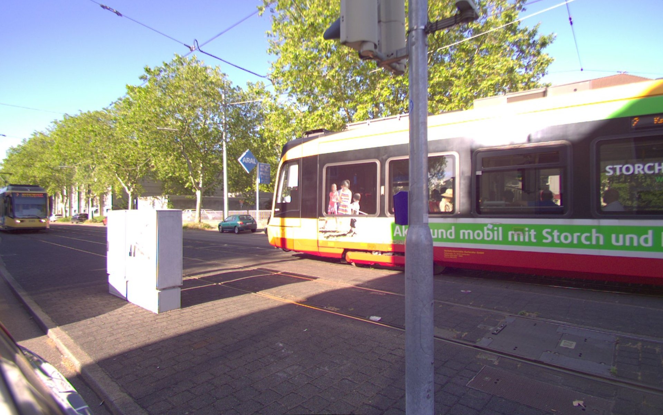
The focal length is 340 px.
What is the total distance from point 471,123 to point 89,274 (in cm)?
911

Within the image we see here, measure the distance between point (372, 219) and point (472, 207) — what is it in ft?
6.74

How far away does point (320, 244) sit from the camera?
8.58 meters

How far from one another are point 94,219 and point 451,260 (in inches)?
2878

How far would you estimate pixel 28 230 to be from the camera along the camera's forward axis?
24.5 m

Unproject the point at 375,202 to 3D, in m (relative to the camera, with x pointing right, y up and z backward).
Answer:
(1.09, 0.08, -7.68)

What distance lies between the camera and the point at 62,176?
59150mm

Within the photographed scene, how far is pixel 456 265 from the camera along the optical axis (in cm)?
681

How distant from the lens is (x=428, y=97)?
191cm

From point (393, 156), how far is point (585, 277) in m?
3.98

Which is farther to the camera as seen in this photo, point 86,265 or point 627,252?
point 86,265

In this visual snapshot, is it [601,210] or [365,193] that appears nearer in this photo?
[601,210]

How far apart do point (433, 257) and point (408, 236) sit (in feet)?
2.17

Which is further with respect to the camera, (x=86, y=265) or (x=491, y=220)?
(x=86, y=265)

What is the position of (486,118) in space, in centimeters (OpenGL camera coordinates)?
(298, 159, -641)

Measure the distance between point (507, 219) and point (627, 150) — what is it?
1.94 meters

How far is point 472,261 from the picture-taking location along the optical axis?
6.51m

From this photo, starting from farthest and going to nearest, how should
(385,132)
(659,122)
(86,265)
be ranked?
(86,265), (385,132), (659,122)

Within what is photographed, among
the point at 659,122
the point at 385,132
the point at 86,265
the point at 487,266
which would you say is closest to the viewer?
the point at 659,122

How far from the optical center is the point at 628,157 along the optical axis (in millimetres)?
5335

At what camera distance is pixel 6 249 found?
14306mm

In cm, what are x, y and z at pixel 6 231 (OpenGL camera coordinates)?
(-2241, -170, -2410)

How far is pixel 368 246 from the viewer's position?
774 centimetres
